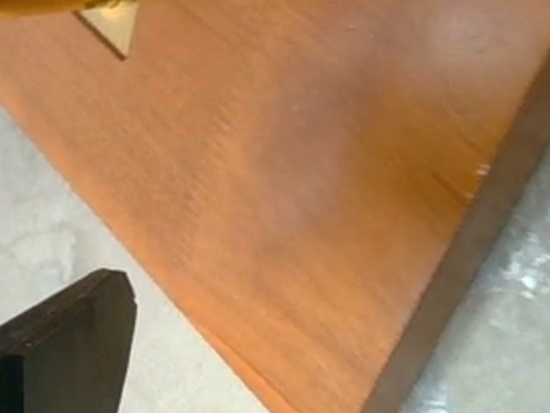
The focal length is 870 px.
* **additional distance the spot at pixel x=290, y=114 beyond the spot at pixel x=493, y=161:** 3.1 centimeters
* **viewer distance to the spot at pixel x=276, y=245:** 18.1 centimeters
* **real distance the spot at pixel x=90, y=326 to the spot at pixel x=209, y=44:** 7.2 centimeters
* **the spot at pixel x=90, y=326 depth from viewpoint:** 13.1 centimeters
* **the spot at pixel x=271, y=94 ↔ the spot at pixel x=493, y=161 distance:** 5.2 centimeters
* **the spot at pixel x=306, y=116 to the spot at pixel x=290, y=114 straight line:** 0.4 centimeters
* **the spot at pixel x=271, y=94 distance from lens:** 17.0 centimeters
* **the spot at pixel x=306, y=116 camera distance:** 16.4 centimeters
